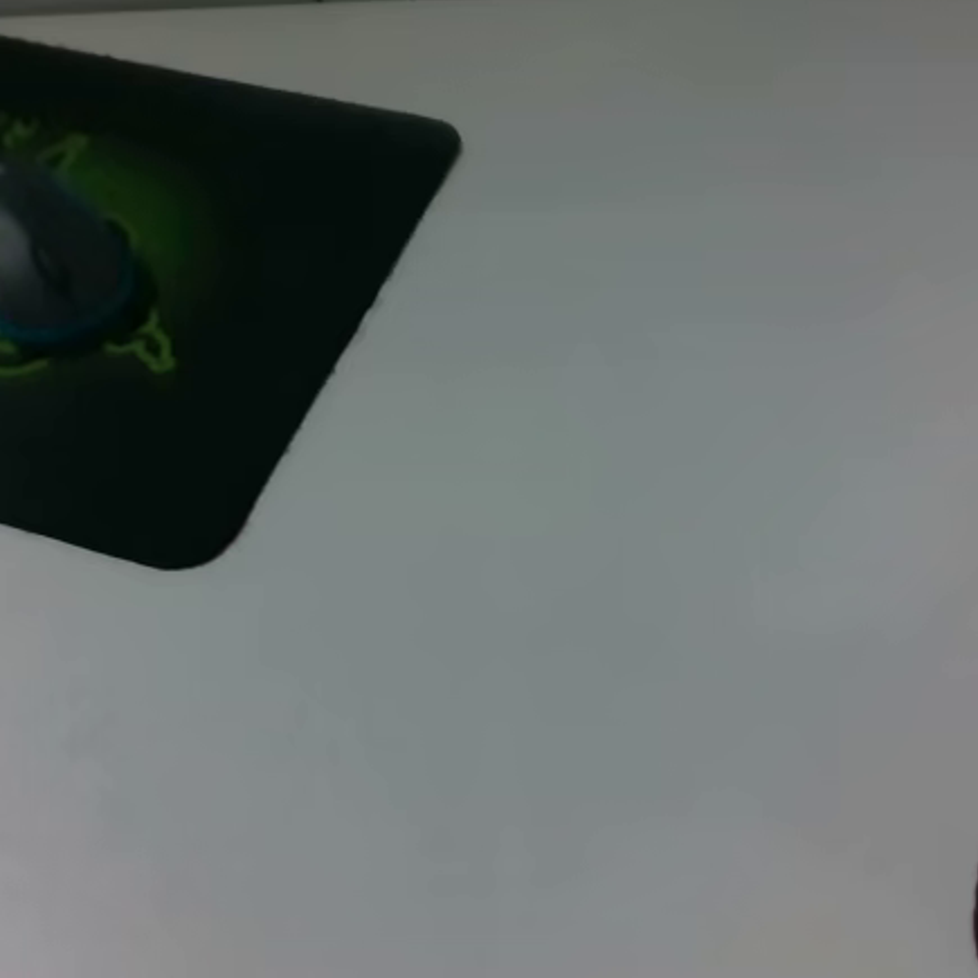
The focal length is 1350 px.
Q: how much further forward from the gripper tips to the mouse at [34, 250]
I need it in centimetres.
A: 38.5 cm
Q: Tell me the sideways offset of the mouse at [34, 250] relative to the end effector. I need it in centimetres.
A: 13.5 cm to the left
